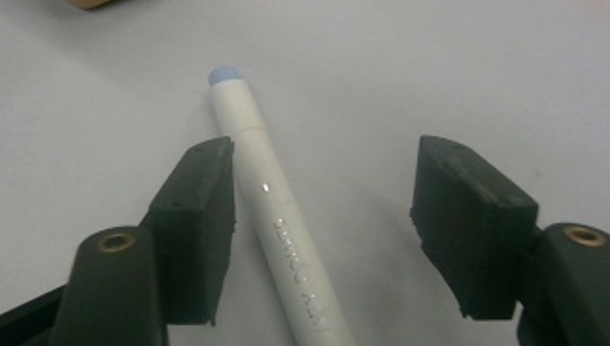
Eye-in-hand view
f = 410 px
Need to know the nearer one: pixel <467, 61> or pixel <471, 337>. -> pixel <471, 337>
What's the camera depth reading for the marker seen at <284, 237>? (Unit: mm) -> ~103 mm
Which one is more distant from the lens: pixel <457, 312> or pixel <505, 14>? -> pixel <505, 14>
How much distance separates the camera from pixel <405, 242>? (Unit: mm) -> ~111 mm
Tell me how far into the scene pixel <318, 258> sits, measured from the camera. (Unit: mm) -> ~101 mm
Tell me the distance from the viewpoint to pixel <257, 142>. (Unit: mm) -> ~114 mm
